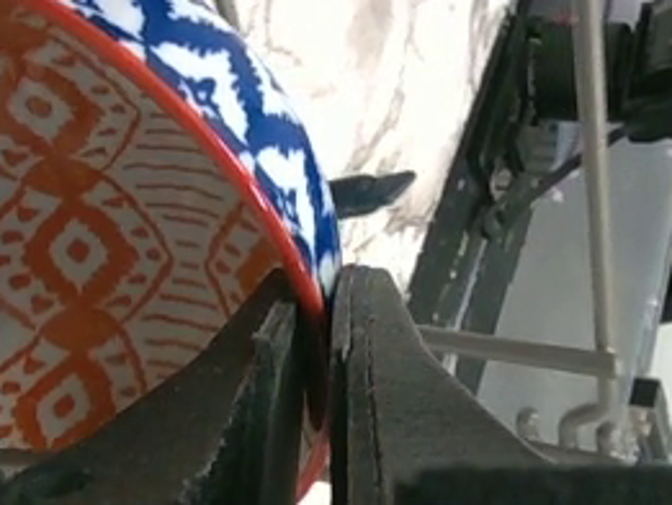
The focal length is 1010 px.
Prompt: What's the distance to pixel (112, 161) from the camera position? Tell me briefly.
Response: Along the camera's viewing axis, pixel (112, 161) is 16.4 centimeters out.

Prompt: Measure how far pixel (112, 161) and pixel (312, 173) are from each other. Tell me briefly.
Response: Pixel (112, 161) and pixel (312, 173) are 4.4 centimeters apart.

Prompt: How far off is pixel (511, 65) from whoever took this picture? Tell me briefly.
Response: Looking through the camera, pixel (511, 65) is about 59.7 centimeters away.

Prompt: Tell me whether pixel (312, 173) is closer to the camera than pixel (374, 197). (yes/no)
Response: Yes

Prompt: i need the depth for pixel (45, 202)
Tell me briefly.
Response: The range from the camera to pixel (45, 202) is 17.0 centimeters.

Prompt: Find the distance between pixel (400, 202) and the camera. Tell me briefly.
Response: Pixel (400, 202) lies at roughly 49.5 centimeters from the camera.

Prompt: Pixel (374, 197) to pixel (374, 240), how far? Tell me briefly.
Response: Pixel (374, 197) and pixel (374, 240) sit about 26.0 centimeters from each other.

